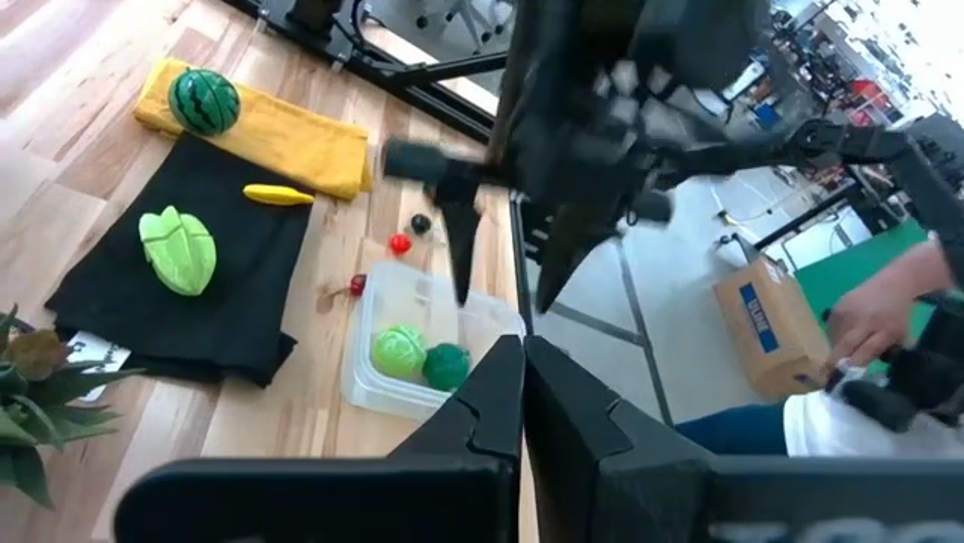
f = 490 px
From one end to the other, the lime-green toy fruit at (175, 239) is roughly 7.2 centimeters.
